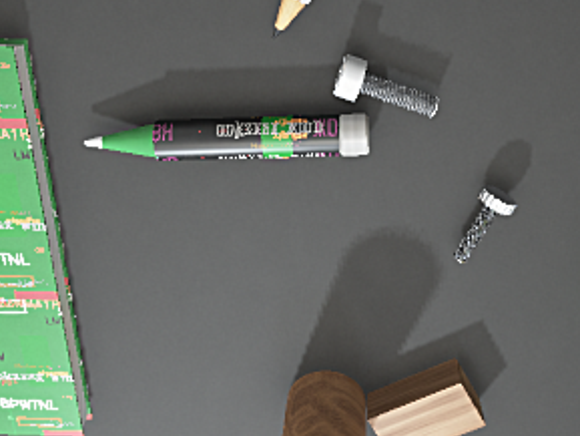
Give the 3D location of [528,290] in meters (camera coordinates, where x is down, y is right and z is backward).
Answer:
(0.030, 0.101, -0.292)

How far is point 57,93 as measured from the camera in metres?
0.271

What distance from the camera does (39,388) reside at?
321 mm

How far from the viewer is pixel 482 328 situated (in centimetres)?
30.2

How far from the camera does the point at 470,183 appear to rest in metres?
0.272

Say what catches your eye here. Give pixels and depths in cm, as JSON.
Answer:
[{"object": "block", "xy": [424, 408], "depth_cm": 30.3}, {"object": "bolt", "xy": [380, 87], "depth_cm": 24.8}, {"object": "marker", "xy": [243, 137], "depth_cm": 25.6}]

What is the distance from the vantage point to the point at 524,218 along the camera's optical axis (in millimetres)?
277

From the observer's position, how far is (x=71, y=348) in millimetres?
318

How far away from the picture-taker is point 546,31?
0.798ft

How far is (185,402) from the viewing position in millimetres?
335

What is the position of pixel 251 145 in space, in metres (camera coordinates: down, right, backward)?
(-0.026, -0.014, -0.257)
